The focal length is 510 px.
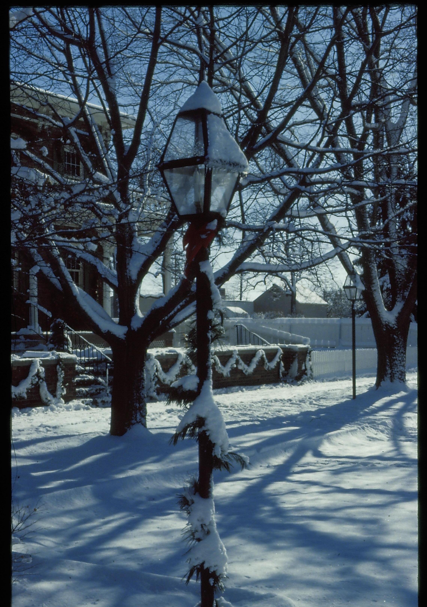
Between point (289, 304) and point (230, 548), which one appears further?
point (289, 304)

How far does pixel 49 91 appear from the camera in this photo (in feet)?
32.3

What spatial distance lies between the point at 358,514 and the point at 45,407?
302 inches

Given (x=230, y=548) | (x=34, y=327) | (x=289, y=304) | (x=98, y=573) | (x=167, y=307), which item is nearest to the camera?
(x=98, y=573)

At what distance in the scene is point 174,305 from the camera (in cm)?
763

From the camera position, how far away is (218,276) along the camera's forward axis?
7.92m

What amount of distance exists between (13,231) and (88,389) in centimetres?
899

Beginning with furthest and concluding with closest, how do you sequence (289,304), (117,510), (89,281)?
(289,304)
(89,281)
(117,510)

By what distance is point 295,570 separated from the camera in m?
4.05

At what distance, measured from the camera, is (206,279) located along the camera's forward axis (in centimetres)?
320

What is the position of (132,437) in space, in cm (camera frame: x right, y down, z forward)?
(-127, 210, 798)

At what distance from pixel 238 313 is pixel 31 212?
45272 mm

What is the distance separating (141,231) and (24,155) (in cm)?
237

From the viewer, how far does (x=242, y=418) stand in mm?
10594

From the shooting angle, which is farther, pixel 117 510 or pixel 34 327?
pixel 34 327

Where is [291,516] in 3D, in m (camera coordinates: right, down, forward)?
(0.83, 2.27, 5.40)

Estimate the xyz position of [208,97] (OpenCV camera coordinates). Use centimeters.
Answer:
(-3, -137, 337)

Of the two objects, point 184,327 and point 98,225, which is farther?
point 184,327

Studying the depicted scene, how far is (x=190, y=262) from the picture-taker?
10.5 feet

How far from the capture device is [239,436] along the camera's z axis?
8.95m

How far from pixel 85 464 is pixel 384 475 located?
13.6 feet

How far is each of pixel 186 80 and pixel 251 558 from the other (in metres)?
8.15

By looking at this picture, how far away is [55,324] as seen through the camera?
1391 cm
